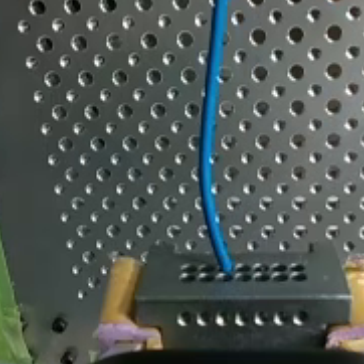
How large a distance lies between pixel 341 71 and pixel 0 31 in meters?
0.184

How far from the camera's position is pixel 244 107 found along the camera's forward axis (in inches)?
13.24

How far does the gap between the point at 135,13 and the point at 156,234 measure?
0.447 ft

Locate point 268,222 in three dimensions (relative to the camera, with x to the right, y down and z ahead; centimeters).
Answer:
(5.2, 2.4, 36.3)

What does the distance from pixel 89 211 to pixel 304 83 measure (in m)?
0.156

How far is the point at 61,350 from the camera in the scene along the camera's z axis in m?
0.437

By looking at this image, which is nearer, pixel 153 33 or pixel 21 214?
pixel 153 33

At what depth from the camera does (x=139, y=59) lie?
33.3cm

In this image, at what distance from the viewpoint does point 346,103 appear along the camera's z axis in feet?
1.061

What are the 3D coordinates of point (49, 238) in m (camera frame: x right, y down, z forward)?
(-0.085, 0.036, 0.400)

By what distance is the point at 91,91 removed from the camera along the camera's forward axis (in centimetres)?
34.6

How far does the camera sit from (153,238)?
38.4 centimetres

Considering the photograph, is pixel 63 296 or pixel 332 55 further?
pixel 63 296

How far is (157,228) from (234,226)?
0.158 feet

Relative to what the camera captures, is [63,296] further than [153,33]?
Yes

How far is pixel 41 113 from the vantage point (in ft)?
1.175

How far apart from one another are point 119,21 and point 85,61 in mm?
31

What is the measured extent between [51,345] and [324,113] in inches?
9.96

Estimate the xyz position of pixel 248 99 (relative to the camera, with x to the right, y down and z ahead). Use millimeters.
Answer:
(37, -46, 334)

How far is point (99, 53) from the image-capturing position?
333 millimetres

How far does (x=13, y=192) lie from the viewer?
1.279 feet
